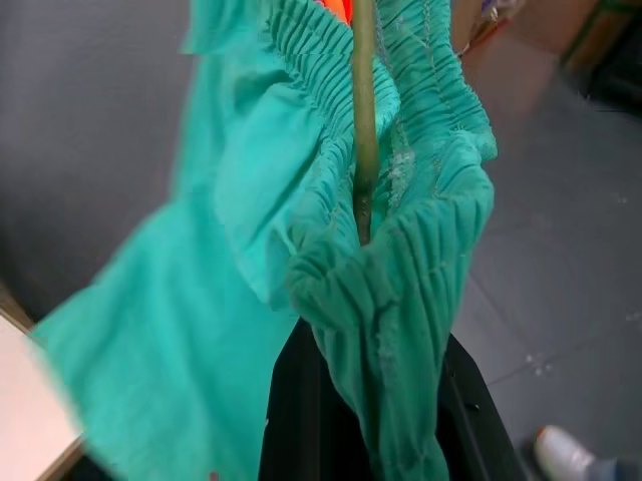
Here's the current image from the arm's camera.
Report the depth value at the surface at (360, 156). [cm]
9.8 centimeters or so.
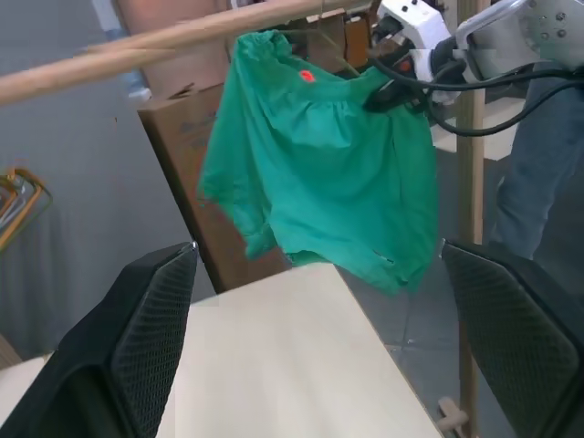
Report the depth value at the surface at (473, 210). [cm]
53.9 centimeters or so.
